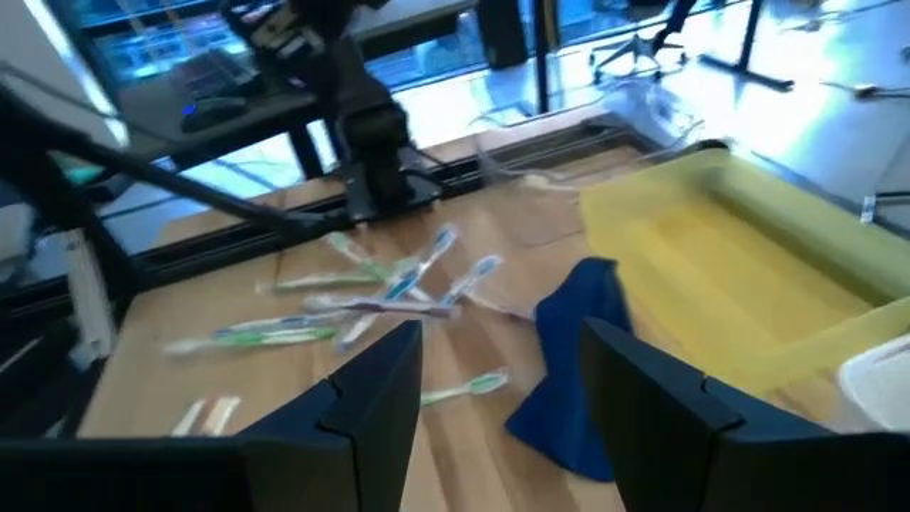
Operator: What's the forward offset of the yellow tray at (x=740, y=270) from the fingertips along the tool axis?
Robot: 0.331 m
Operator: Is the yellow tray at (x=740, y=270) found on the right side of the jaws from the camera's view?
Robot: yes
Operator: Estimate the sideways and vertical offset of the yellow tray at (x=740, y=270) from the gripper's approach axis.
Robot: right 0.266 m; down 0.120 m
